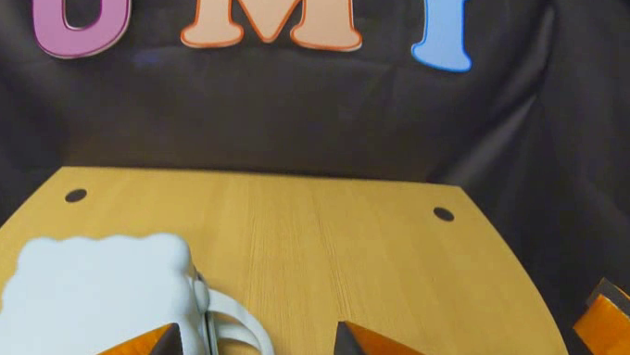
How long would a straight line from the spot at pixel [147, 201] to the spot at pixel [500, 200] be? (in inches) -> 36.5
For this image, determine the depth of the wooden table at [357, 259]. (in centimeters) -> 47.6
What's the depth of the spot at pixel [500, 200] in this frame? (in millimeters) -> 765
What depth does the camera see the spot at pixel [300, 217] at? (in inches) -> 21.9
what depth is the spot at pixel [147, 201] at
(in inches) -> 20.4
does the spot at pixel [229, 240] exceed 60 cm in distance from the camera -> Nope.
